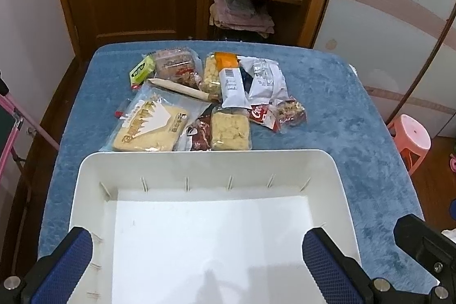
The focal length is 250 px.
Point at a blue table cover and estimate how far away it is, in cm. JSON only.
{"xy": [344, 126], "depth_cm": 43.1}
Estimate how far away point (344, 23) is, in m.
0.738
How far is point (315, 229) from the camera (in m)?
0.099
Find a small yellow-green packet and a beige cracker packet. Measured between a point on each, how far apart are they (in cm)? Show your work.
Small yellow-green packet: pixel (145, 69), depth ≈ 44.5 cm
Beige cracker packet: pixel (154, 126), depth ≈ 37.6 cm
Difference in the image plane ≈ 12.3 cm
Depth difference = 44.5 - 37.6 = 6.9 cm
Distance = √(difference in the image plane² + depth difference²) = √(12.3² + 6.9²) = 14.1 cm
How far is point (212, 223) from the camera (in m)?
0.327
